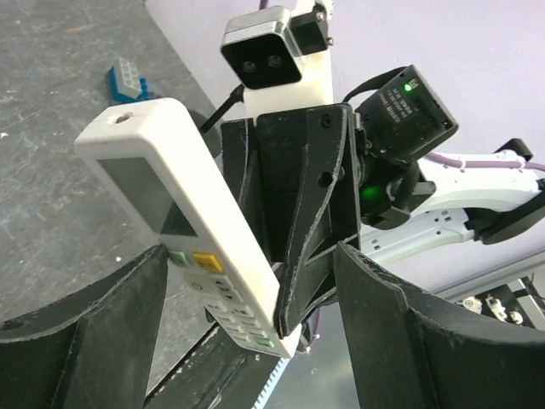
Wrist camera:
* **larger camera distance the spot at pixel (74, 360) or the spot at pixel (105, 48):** spot at pixel (105, 48)
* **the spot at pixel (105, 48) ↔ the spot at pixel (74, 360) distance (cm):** 72.2
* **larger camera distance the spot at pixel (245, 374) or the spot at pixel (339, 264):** spot at pixel (245, 374)
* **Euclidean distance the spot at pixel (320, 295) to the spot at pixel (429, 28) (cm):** 70.3
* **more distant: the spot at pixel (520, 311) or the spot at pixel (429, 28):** spot at pixel (520, 311)
